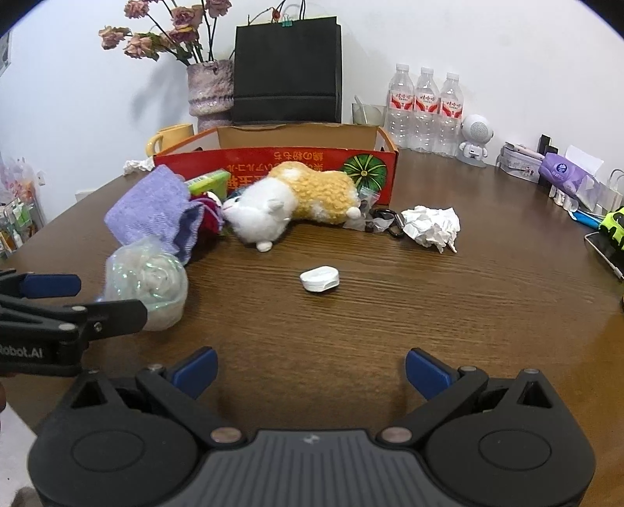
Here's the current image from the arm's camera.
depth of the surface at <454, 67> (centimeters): 52.4
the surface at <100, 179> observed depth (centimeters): 94.4
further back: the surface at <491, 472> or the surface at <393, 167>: surface at <393, 167>
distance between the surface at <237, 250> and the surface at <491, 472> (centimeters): 26.4
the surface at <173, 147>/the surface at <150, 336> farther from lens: surface at <173, 147>
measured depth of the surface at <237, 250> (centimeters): 27.1
